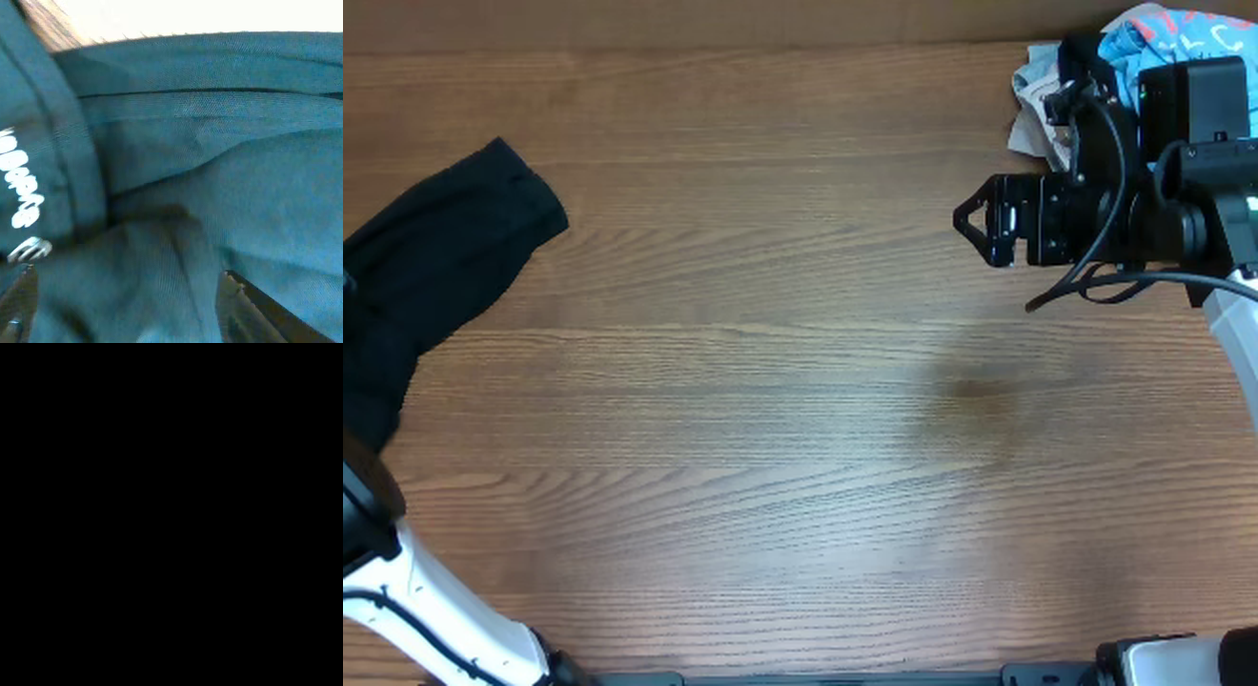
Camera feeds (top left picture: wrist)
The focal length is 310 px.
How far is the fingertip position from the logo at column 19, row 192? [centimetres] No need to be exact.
Approximately 8 cm.

